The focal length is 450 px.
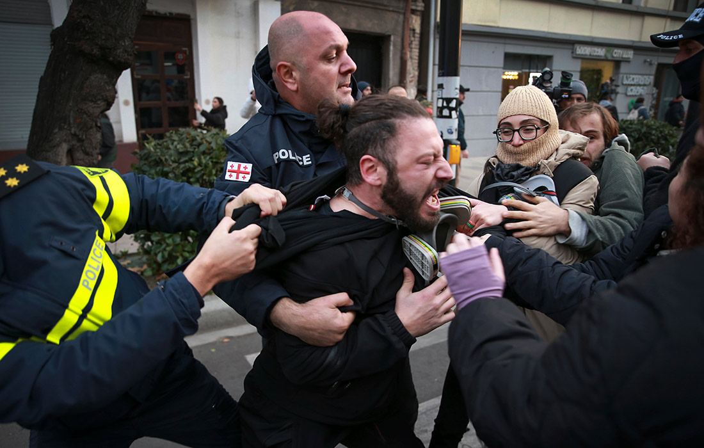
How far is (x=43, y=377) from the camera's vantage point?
3.84 feet

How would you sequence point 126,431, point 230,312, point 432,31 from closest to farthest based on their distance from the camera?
point 126,431 < point 230,312 < point 432,31

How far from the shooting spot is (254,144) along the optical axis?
2.16m

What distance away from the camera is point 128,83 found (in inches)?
340

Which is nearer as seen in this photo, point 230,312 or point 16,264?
point 16,264

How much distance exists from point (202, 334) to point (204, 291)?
10.4 ft

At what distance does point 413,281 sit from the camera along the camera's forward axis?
169 centimetres

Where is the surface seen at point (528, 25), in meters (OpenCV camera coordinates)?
(5.55, -6.24, 14.20)

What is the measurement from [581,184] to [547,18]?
48.7 ft

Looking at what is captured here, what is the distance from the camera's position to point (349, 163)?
1.76 m

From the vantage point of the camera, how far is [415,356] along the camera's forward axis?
154 inches

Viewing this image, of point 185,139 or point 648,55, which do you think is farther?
point 648,55

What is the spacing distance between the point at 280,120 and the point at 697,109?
2.22m

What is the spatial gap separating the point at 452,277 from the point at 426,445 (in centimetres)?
215

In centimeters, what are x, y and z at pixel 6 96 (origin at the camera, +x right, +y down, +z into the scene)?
(-627, -231, 816)

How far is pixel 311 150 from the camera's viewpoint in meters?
2.26

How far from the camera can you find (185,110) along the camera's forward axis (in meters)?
9.82

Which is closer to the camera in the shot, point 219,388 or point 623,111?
point 219,388

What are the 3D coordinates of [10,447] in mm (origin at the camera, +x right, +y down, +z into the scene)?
(-2075, 1355, 2738)

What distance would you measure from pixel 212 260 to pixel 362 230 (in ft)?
1.78

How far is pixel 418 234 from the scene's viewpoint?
1.70m

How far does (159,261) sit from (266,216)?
3.44 m

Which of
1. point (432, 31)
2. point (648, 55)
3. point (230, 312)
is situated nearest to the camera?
point (230, 312)
